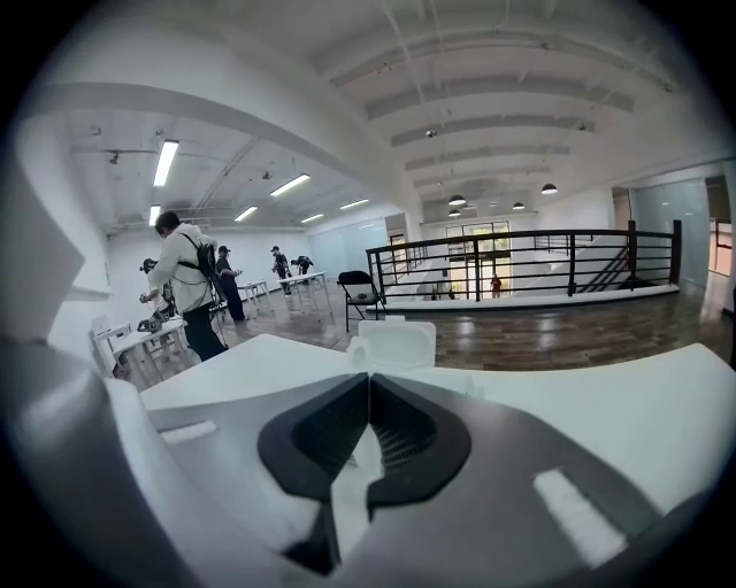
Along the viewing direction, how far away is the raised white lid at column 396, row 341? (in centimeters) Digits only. 18.5
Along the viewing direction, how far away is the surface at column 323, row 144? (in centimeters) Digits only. 151.1
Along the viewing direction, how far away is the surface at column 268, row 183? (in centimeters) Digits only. 405.2
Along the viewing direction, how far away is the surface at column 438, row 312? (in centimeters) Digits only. 244.5
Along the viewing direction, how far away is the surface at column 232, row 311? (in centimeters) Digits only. 336.7
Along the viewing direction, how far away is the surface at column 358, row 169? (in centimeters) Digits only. 220.1
